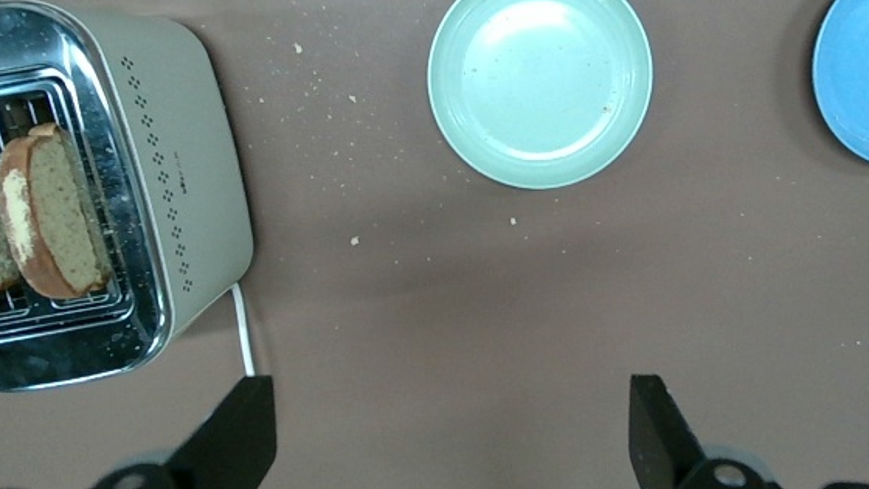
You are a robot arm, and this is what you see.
the top bread slice at (44, 204) sideways correction (centimetres; positive means right)	-24.4
gripper-frame in-plane TCP move to the toaster at (126, 83) (centimetres; use signs: + is right and up)	[-22.6, +9.2]
the toaster at (126, 83) offset from fingertips along pointing direction (centimetres)	22.9
wrist cam up-down from the gripper axis to the top bread slice at (44, 204) (centimetres; use signs: + is up)	+2.2
the top bread slice at (44, 204) forward distance from tips along the gripper's pointing direction (centimetres)	17.6
